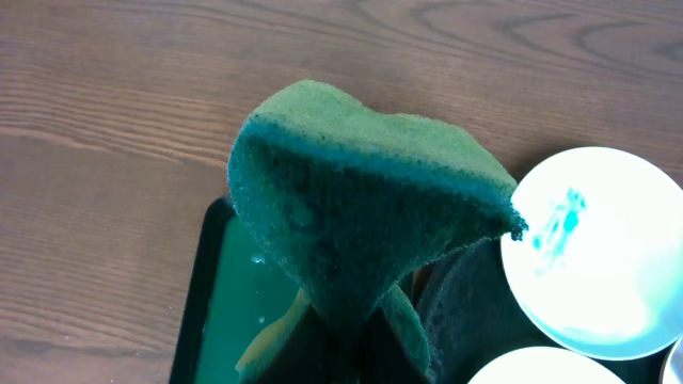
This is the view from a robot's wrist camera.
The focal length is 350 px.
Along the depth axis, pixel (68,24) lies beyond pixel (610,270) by 104 mm.
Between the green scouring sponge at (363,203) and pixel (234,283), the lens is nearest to the green scouring sponge at (363,203).
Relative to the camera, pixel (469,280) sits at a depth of 329 mm.
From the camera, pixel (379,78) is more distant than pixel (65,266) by 78 mm.
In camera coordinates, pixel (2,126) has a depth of 378 mm.
